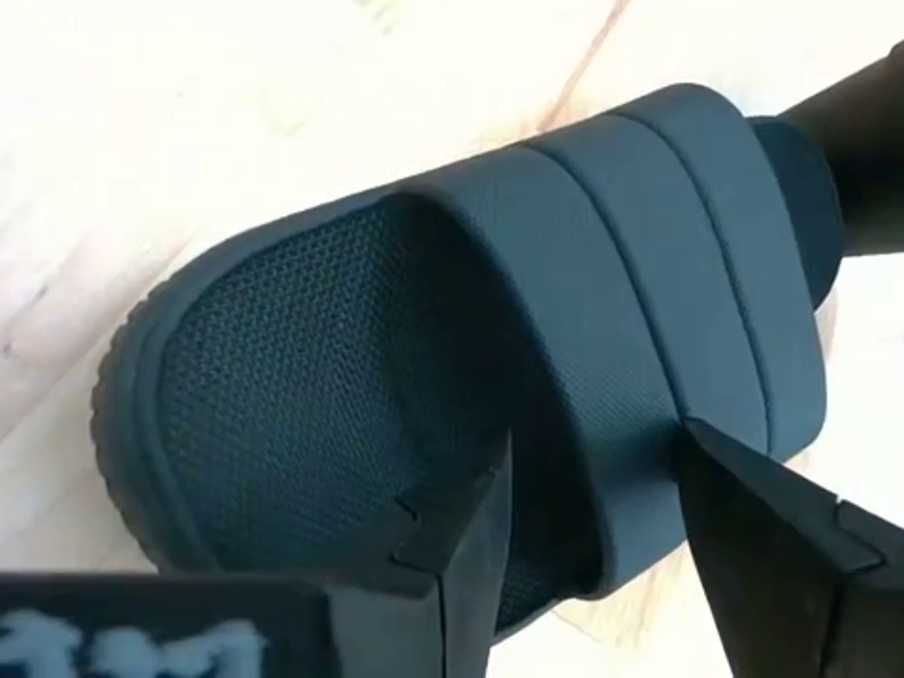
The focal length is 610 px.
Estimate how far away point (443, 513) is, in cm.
7.0
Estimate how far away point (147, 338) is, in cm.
8.8
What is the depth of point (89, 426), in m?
0.095
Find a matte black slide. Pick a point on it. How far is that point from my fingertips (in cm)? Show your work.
Where the fingertips would meet: pixel (592, 445), depth: about 10.9 cm
Matte black slide: pixel (550, 294), depth: about 10.2 cm
Ahead = object depth - fingertip depth = 10.2 - 10.9 = -0.7 cm
Right of the fingertips: about -0.8 cm
Down from the fingertips: about -2.6 cm
Total distance = sqrt(ahead^2 + right^2 + down^2) = sqrt((-0.7)^2 + (-0.8)^2 + (-2.6)^2) = 2.8 cm
